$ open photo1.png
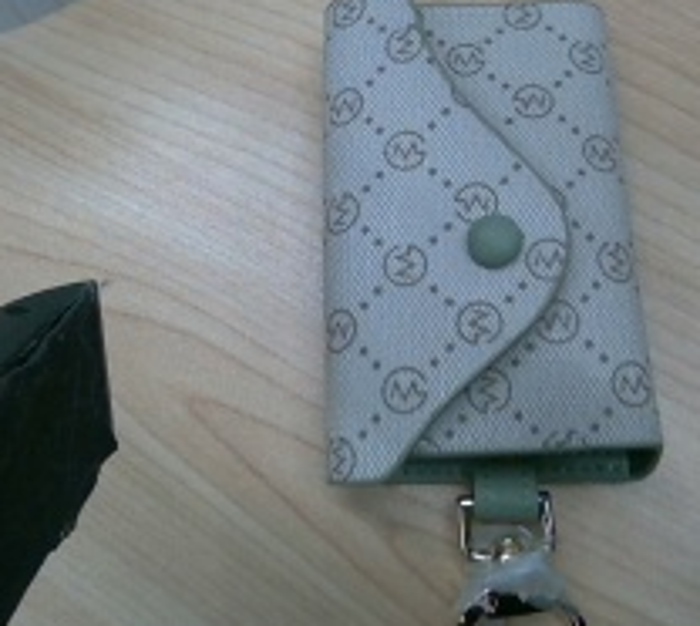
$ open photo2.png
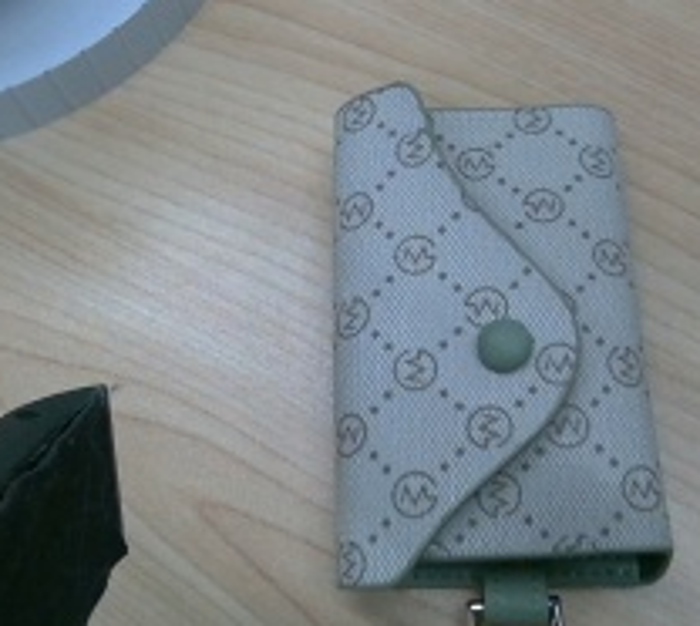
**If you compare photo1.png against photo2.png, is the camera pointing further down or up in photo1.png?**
down

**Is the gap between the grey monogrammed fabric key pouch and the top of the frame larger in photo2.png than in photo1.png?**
yes

